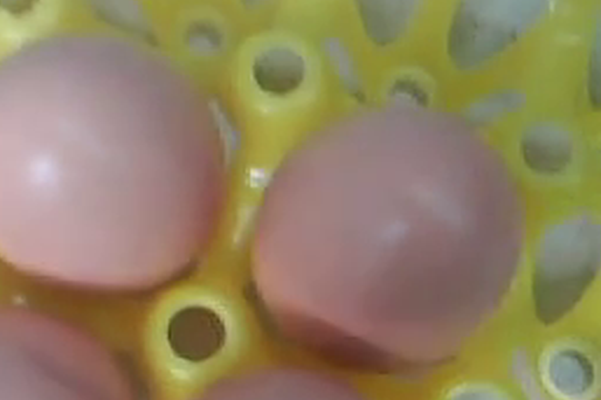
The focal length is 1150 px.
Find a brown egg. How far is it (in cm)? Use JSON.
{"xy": [92, 155], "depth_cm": 17.2}
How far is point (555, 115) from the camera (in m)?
0.195
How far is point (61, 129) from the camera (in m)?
0.171
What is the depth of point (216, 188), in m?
0.187
